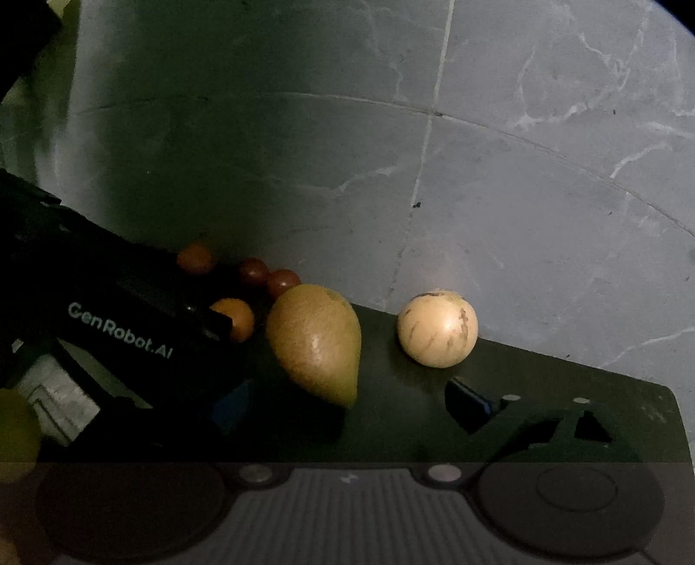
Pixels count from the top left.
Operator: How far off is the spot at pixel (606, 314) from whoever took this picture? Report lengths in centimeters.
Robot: 18.6 cm
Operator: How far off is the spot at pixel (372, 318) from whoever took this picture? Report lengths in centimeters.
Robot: 22.2 cm
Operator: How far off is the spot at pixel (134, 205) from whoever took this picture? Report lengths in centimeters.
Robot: 22.7 cm
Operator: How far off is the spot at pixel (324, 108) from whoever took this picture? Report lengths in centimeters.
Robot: 15.3 cm
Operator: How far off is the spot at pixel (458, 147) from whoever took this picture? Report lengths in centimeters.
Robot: 15.2 cm
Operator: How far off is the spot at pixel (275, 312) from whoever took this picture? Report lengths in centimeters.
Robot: 16.3 cm
